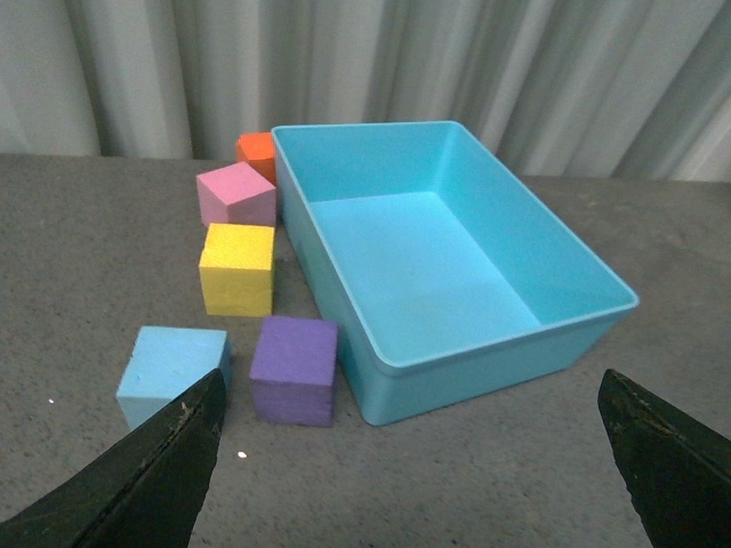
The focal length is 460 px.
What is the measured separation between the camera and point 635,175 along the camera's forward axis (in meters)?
0.787

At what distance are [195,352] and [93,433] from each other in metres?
0.099

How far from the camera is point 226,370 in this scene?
35.0 centimetres

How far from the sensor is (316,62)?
2.027ft

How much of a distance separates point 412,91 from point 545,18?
0.625 ft

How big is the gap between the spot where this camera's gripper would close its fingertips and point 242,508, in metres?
0.259

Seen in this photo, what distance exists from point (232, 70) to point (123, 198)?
213mm

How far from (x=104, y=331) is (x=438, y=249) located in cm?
35.4

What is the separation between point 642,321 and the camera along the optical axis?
0.505 m

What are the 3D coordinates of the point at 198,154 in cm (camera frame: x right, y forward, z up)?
(-24.5, 66.0, 18.2)

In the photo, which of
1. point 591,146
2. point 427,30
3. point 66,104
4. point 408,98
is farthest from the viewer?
point 591,146

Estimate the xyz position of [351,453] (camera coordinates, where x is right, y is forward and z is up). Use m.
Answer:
(-0.011, 0.342, -0.132)

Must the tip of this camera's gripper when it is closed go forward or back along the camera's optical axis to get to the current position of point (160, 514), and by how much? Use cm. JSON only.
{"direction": "back", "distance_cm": 2.7}

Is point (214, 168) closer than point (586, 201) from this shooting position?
Yes

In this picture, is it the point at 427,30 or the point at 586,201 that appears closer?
the point at 427,30

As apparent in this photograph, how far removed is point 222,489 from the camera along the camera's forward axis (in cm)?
31.1

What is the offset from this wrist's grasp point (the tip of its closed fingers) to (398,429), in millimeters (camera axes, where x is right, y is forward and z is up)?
(18, 262, -97)

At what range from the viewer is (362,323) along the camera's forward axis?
30.1 cm

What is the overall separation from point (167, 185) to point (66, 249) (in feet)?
0.474

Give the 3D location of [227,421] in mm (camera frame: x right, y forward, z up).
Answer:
(-106, 346, -109)

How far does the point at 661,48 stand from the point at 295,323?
2.106 ft

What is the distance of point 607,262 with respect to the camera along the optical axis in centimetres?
57.8

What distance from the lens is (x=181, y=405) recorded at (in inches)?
3.28

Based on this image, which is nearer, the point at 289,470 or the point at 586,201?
the point at 289,470

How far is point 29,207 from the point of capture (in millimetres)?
489

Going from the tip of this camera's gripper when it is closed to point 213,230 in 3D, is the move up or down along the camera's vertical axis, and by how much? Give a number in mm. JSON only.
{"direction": "up", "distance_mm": 67}

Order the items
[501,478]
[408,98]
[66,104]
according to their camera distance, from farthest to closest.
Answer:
[408,98]
[66,104]
[501,478]
